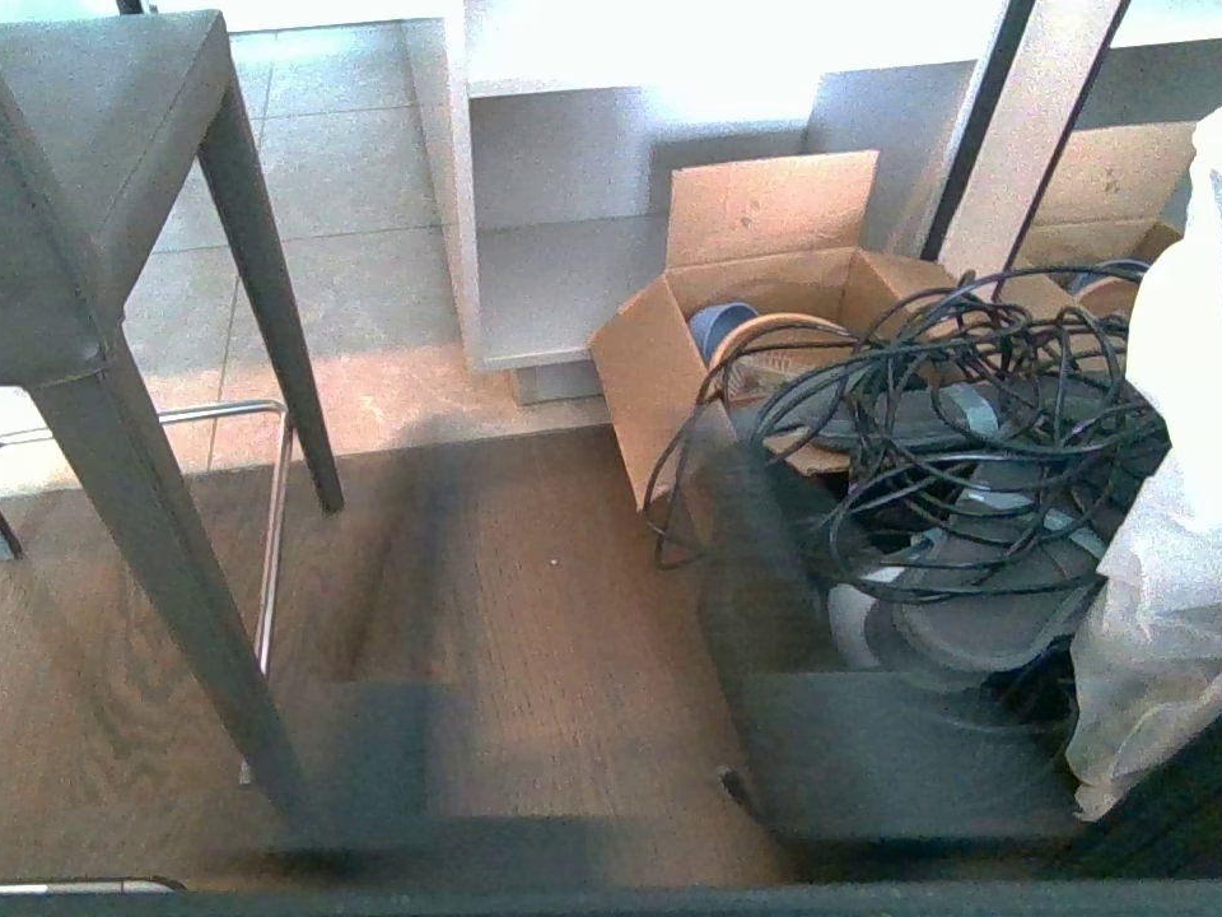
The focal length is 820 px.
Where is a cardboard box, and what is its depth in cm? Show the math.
Pixel: (764, 227)
Opposite edges: (601, 379), (870, 188)
Size in the image = √((870 − 601)² + (379 − 188)²) = 330 px
Physical size ≈ 37.5 cm
Depth = focal length × physical size ÷ size in the image = 820 × 37.5 ÷ 330 = 93.2 cm
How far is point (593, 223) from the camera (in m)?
1.250
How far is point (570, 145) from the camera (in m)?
1.181
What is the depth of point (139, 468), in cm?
40.8
